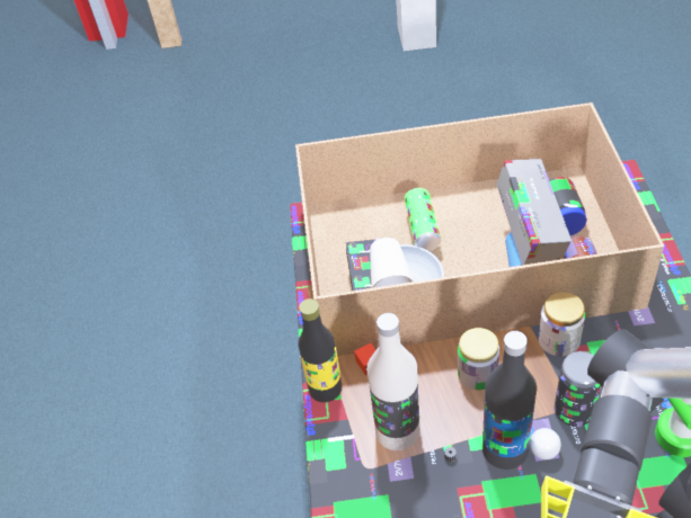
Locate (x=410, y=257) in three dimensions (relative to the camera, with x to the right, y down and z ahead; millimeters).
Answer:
(128, -3, 1650)

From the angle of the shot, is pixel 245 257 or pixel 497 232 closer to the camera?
pixel 497 232

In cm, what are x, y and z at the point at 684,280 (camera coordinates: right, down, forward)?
(64.2, 4.2, 157.4)

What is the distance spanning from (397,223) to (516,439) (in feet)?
1.957

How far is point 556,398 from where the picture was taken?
1383 mm

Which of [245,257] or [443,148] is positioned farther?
[245,257]

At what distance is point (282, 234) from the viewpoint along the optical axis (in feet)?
8.671

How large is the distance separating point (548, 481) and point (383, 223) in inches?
33.08

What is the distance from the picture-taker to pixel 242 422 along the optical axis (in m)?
2.202

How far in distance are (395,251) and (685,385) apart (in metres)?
0.622

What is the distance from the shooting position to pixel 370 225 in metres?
1.744

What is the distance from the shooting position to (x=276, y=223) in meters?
2.678

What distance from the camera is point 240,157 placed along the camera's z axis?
2.909m

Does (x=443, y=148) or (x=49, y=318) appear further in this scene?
(x=49, y=318)

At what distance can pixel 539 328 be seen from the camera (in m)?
1.534

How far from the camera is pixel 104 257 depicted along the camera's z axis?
8.693ft

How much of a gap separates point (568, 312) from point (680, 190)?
1.394 metres
